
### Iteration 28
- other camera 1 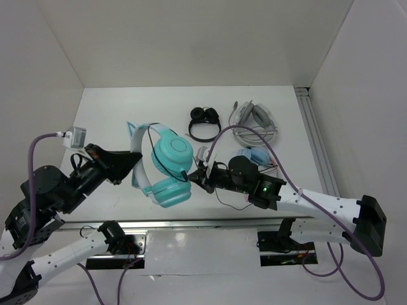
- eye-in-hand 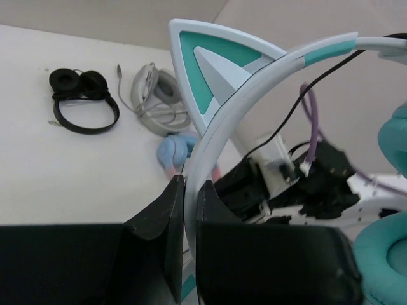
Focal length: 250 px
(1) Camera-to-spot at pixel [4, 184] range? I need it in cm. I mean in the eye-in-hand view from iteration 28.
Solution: 43.8 cm.

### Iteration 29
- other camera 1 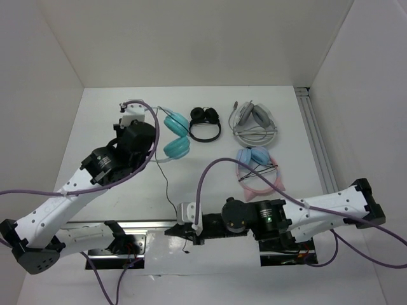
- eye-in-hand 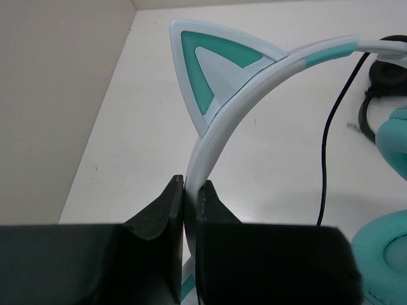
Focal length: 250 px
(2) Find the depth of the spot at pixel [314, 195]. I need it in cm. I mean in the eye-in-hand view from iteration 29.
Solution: 41.2 cm.
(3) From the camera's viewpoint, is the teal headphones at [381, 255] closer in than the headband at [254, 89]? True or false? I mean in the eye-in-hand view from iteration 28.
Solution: False.
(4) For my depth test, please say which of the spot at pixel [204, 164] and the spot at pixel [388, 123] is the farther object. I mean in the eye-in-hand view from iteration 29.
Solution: The spot at pixel [388, 123].
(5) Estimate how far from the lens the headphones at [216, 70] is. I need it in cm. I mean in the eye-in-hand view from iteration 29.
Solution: 11.0 cm.
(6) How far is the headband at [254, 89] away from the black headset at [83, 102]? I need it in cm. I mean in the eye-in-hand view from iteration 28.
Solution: 62.3 cm.
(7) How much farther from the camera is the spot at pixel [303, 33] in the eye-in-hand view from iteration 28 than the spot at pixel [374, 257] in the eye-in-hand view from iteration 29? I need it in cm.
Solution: 60.8 cm.
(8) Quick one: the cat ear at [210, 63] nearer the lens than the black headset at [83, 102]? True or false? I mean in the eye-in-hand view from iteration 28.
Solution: True.
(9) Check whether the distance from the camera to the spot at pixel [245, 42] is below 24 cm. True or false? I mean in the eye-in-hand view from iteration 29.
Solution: True.
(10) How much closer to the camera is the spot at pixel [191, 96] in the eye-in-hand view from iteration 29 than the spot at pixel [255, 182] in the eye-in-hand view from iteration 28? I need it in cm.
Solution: 19.5 cm.
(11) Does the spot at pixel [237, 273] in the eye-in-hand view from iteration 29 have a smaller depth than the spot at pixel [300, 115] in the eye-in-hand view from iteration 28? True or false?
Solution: True.
